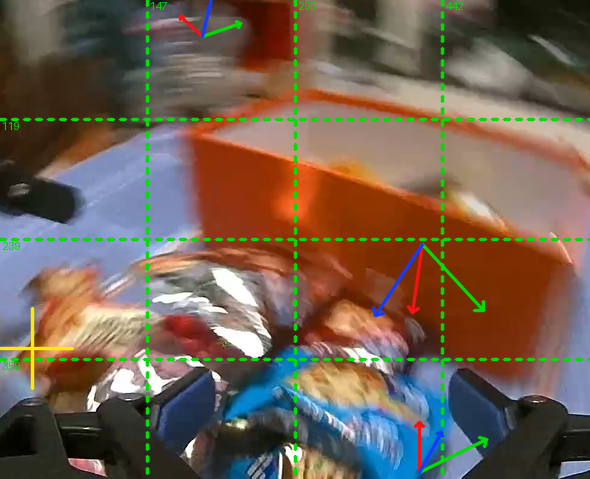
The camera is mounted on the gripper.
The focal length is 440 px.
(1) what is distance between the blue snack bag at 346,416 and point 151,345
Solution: Somewhere around 3.6 inches.
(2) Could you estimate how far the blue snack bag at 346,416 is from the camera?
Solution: I'd say 6.8 inches.
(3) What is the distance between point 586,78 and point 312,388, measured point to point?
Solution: It's about 61.8 inches.
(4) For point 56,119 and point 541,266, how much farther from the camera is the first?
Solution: That's about 42.7 inches.
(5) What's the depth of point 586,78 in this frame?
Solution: About 48.8 inches.
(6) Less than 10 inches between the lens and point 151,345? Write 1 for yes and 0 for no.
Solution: 1
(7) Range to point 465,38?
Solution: It's roughly 57.2 inches from the lens.
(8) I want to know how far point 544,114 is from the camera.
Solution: Approximately 50.3 inches.
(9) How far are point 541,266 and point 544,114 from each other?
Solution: Around 53.0 inches, point to point.
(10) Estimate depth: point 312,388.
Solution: 7.5 inches.
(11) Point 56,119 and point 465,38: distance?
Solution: About 56.9 inches, straight-line.
